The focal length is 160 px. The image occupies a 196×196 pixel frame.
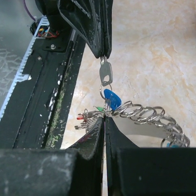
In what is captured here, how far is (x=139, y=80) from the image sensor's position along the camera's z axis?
39.9cm

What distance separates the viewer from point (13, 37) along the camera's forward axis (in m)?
0.513

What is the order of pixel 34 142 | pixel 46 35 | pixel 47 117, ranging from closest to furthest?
pixel 34 142
pixel 47 117
pixel 46 35

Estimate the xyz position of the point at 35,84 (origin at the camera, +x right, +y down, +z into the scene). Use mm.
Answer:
(-160, -34, 424)

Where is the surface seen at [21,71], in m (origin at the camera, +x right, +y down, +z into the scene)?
(-0.207, -0.071, 0.448)

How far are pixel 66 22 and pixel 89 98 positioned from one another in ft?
0.834

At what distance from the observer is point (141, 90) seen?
1.263 ft

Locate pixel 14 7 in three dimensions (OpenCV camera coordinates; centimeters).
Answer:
(-29.2, -31.7, 58.1)

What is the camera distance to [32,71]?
1.456ft

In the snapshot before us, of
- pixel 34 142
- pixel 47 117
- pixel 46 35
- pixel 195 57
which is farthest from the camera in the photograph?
pixel 46 35

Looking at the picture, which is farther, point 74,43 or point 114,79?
point 74,43

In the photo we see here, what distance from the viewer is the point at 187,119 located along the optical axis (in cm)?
34.0

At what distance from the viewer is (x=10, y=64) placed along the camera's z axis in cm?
46.3

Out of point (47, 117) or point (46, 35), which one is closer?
point (47, 117)

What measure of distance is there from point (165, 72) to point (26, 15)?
1.623 ft

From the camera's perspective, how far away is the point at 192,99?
1.176ft

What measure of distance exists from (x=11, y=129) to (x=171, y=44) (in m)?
0.464

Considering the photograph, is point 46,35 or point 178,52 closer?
point 178,52

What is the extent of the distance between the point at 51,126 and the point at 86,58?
0.671ft

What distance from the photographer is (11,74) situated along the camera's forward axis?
0.447 meters

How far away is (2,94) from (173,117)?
421mm

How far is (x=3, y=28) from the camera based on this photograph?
537 mm

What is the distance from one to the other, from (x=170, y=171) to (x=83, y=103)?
0.357 meters
